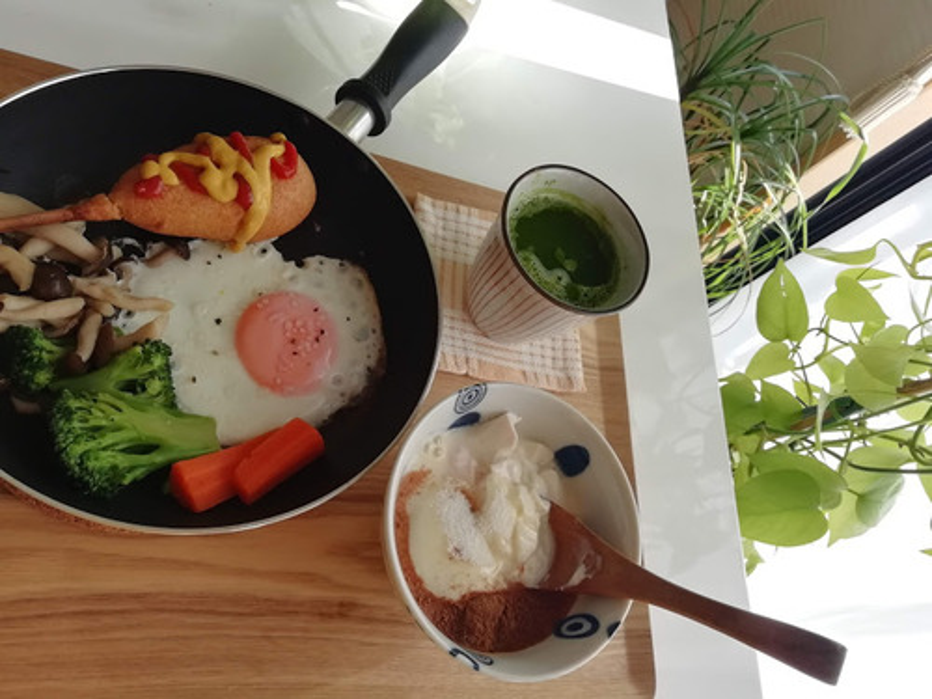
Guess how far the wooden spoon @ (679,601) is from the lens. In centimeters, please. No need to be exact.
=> 45 cm
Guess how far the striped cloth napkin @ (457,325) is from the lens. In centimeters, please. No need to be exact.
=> 55 cm
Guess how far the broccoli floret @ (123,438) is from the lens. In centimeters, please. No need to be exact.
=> 44 cm
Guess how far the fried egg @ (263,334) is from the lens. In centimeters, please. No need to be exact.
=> 51 cm
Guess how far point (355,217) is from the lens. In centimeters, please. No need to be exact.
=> 53 cm
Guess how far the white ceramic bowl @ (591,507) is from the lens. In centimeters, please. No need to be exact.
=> 49 cm
